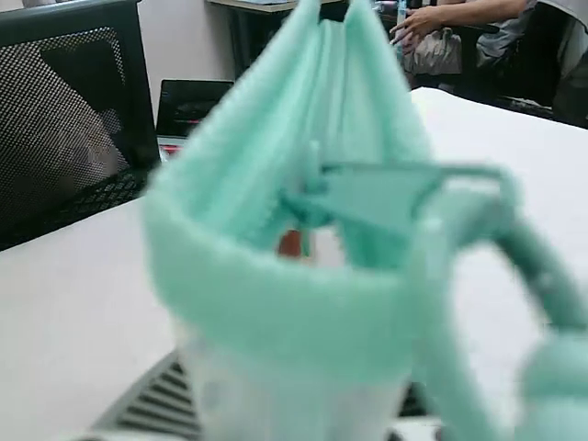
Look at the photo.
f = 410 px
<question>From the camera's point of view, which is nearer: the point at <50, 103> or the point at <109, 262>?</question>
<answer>the point at <109, 262></answer>
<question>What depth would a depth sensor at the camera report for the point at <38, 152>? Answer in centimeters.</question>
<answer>52.4 centimeters</answer>
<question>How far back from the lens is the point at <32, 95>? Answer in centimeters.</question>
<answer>49.2 centimeters</answer>
